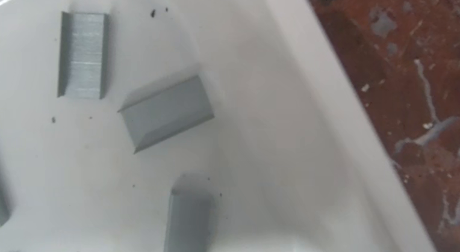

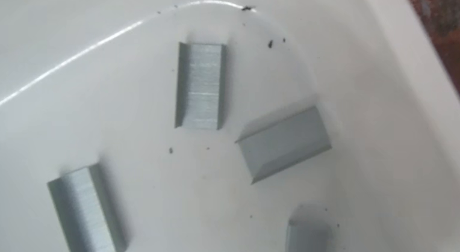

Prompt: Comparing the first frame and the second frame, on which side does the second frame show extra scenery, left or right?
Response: left

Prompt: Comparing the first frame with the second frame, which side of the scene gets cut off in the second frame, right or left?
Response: right

